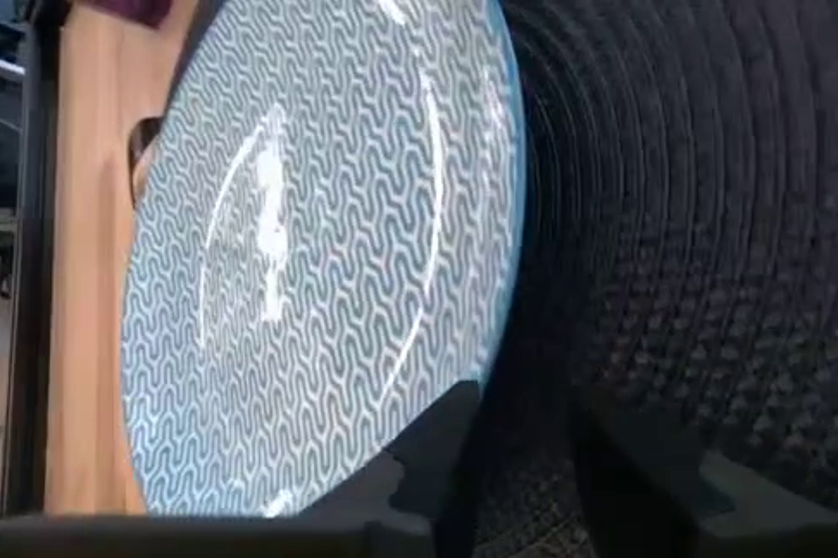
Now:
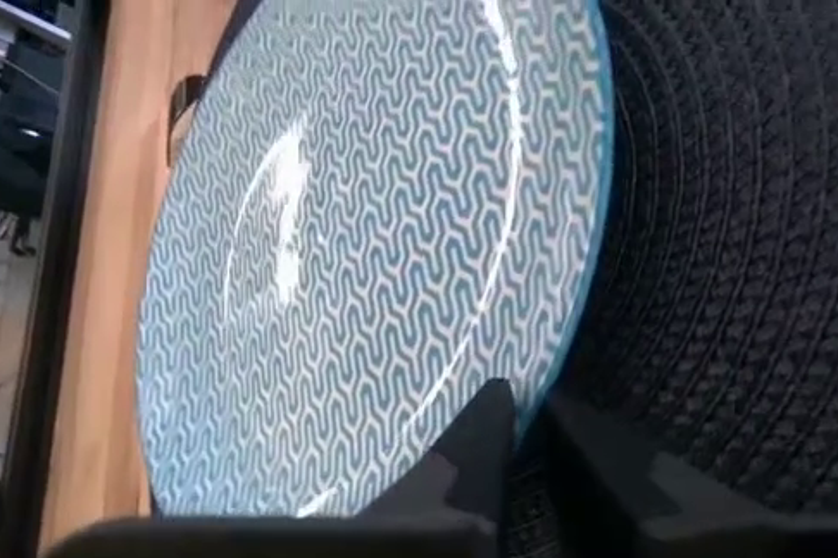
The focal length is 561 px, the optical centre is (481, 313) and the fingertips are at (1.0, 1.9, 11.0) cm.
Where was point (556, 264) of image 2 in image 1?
[484, 279]
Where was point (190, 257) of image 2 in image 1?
[167, 275]
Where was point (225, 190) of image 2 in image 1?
[194, 207]
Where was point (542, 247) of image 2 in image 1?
[474, 261]
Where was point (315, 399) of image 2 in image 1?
[287, 409]
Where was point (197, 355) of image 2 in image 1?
[179, 370]
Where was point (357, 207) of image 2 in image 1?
[315, 223]
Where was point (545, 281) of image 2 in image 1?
[476, 295]
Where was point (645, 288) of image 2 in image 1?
[577, 287]
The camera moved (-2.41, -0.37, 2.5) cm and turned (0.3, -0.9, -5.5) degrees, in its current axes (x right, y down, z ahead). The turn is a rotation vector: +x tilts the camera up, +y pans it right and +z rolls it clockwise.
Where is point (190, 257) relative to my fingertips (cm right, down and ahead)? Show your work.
In image 1: (167, 275)
Lens distortion: small
Without the rotation = (167, 275) rotated by (-0.3, 0.9, 5.5) degrees = (183, 249)
Parallax in y = 249 − 257 = -8 px, too small to triangulate
Depth ≈ 22.3 cm
Right of the camera ≈ -11.7 cm
Down from the camera ≈ -2.3 cm
From the fingertips = (right, down, depth) − fingertips = (-11.7, -2.3, 22.3) − (1.0, 1.9, 11.0) = (-12.7, -4.2, 11.3) cm
If I closed now, would that point be between the fingertips? no
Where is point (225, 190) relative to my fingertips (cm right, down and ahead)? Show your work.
In image 1: (194, 207)
Lens distortion: small
Without the rotation = (194, 207) rotated by (-0.3, 0.9, 5.5) degrees = (217, 184)
Parallax in x = 217 − 225 = -8 px, too small to triangulate
Depth ≈ 22.0 cm
Right of the camera ≈ -10.2 cm
Down from the camera ≈ -4.9 cm
From the fingertips = (right, down, depth) − fingertips = (-10.2, -4.9, 22.0) − (1.0, 1.9, 11.0) = (-11.2, -6.8, 11.0) cm
If I closed now, would that point be between the fingertips? no
